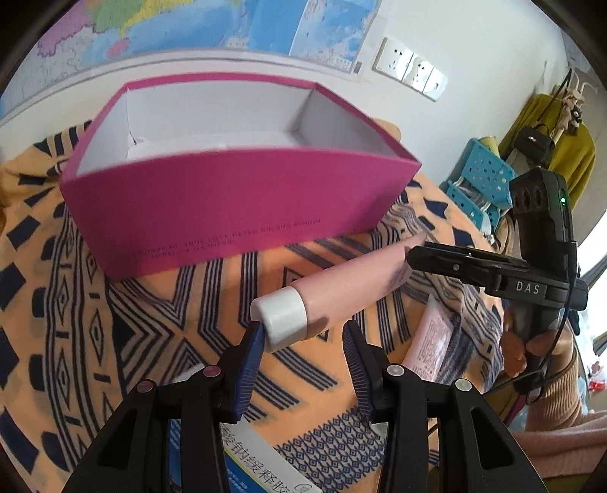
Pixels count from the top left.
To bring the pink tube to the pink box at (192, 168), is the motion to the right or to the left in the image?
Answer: left
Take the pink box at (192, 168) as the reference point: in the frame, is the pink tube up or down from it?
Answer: down
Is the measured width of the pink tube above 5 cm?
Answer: no
